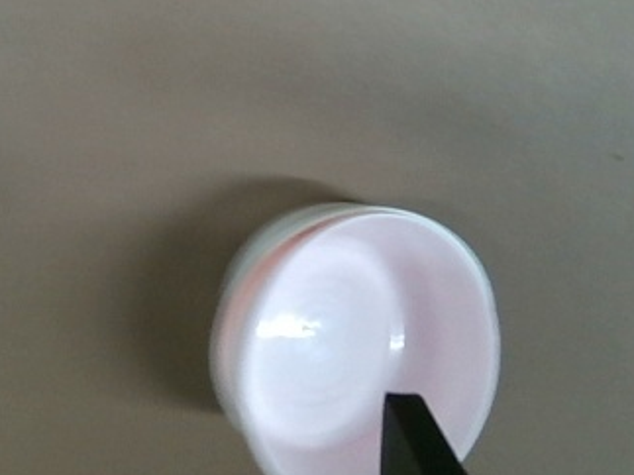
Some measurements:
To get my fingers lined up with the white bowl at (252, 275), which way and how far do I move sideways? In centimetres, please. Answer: 2.9 to the right
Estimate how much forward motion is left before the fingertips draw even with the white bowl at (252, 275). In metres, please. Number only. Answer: 0.155
